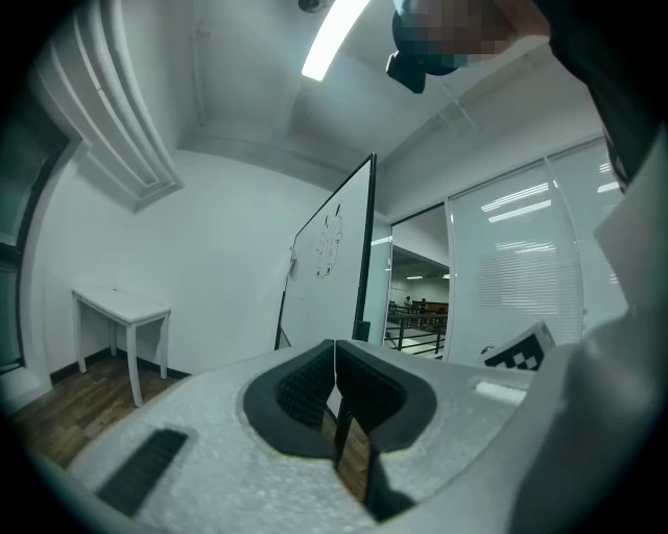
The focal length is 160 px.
From the camera, how far is the point at column 468, row 320 (cm)?
109
Please report the distance between the lens and the point at column 197, row 288. I need it in cm.
122
Relative to the camera, is the point at column 259, row 221 farther off than the point at column 408, row 271? True or false?
False
How long would a straight line from the point at column 408, row 271 to the point at column 223, row 227 be (cm)?
239
The point at column 223, row 227 is further than the point at column 358, row 331 by how much (cm)?
103
Camera distance of the point at column 416, row 243 (cm)?
192
